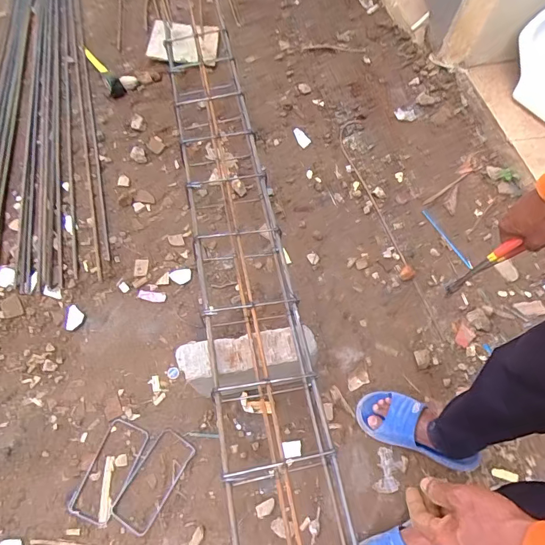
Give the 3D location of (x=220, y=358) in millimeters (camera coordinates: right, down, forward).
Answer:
(-105, 175, 841)

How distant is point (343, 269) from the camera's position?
117.7 centimetres

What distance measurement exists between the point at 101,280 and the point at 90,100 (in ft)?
2.13

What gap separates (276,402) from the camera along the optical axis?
3.277ft

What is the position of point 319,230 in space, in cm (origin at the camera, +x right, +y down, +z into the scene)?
(13.7, -12.5, 122.6)

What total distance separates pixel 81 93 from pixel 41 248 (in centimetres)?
57.5

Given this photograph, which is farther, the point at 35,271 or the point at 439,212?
the point at 439,212

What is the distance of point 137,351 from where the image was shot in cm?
102.4

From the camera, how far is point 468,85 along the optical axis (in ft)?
4.98

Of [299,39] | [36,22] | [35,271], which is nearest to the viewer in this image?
[35,271]

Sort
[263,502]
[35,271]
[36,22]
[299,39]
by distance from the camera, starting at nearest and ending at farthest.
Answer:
[263,502]
[35,271]
[36,22]
[299,39]

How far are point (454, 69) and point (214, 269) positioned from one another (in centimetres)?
120.9

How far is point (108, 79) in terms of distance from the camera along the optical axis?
1331 mm

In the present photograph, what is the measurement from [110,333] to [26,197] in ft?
1.61

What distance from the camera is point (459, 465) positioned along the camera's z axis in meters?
0.95

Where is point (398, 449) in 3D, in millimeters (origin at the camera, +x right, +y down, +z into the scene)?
(291, 410, 961)

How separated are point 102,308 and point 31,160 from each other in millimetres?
536

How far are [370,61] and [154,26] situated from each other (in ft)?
2.66

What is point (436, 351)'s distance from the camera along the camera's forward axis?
1.09 meters

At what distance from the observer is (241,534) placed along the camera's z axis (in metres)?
0.85

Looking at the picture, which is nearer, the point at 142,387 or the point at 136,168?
the point at 142,387

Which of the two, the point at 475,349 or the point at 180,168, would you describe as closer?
the point at 475,349

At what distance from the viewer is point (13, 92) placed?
1309mm
